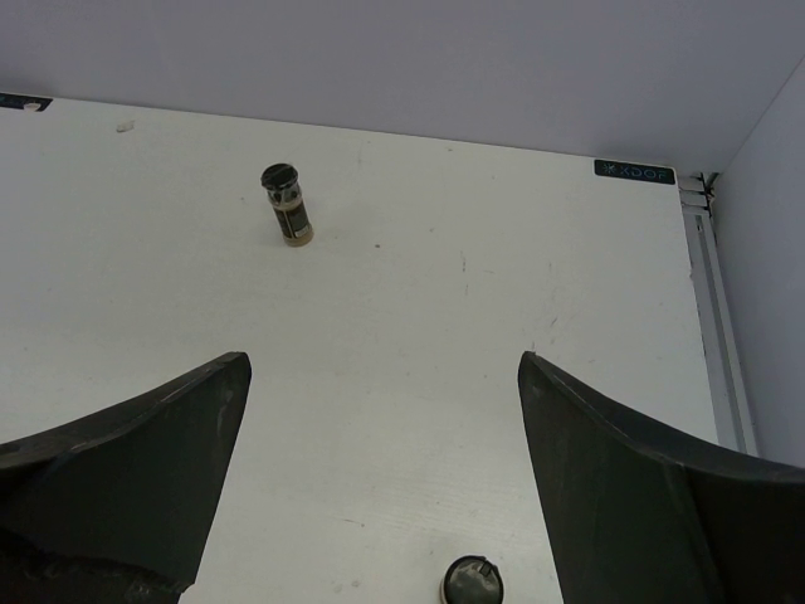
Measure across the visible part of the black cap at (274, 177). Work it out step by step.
Real span ≈ 4.0 cm
Edge pixels: (262, 177), (297, 177)
Apparent span = 297 - 262 = 35 px
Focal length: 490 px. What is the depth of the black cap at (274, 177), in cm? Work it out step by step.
Distance from the camera = focal length · real span / apparent span = 490 · 4.0 / 35 = 56.0 cm
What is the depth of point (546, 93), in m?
0.643
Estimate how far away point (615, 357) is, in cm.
53.9
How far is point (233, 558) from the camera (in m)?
0.439
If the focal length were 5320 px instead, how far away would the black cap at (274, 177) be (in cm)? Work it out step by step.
Distance from the camera = focal length · real span / apparent span = 5320 · 4.0 / 35 = 608.0 cm
